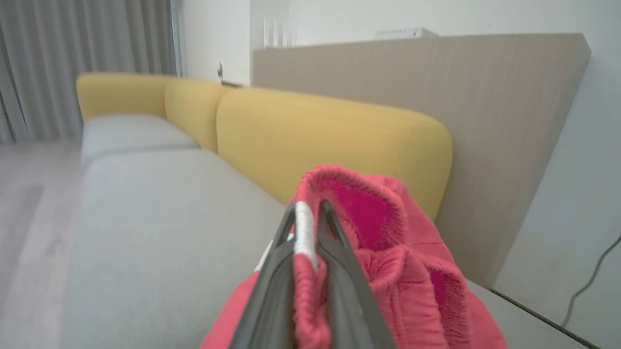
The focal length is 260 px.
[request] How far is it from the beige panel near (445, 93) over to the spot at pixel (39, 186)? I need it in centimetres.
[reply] 222.6 centimetres
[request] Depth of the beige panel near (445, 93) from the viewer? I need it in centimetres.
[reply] 76.8 centimetres
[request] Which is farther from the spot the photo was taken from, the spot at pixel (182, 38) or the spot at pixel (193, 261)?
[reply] The spot at pixel (182, 38)
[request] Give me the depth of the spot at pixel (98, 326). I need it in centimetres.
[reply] 36.9 centimetres
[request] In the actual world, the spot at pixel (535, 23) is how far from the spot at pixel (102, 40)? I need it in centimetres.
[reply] 342.1 centimetres
